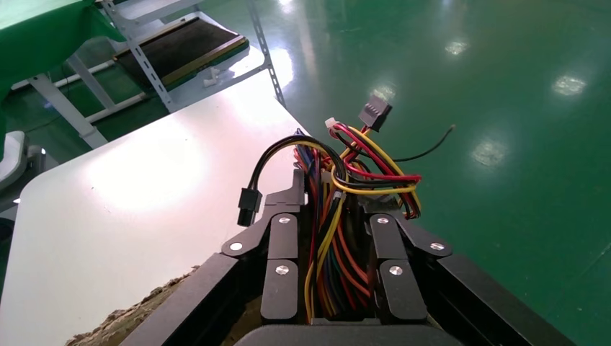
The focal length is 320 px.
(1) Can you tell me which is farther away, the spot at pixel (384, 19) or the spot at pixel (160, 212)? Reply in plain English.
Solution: The spot at pixel (384, 19) is the farther one.
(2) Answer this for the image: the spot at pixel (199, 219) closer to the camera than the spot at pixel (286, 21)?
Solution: Yes
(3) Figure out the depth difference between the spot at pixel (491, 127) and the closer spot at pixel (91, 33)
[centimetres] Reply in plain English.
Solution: 59.4 centimetres, approximately.
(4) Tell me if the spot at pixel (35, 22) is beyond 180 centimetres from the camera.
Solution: No
